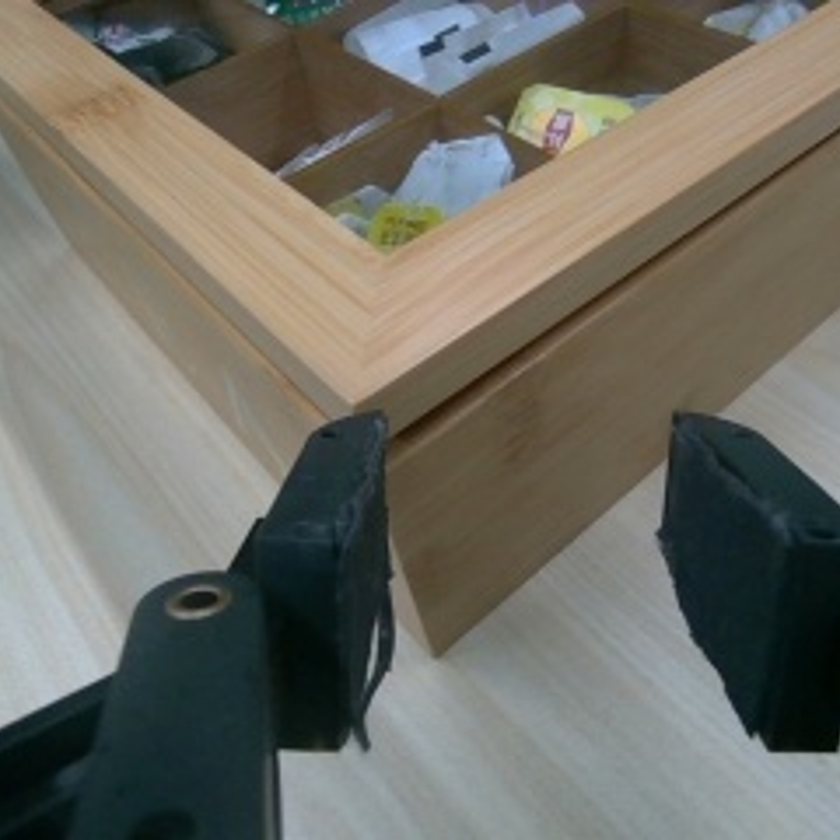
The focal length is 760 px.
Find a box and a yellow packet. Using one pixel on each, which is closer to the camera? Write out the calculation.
Box: at (593, 306), depth ~ 13.9 cm
Yellow packet: at (561, 117), depth ~ 20.0 cm
Depths: 13.9 < 20.0
Closer: box
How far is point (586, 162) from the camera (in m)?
0.141
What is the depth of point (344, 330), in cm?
11.7
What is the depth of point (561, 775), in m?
0.159
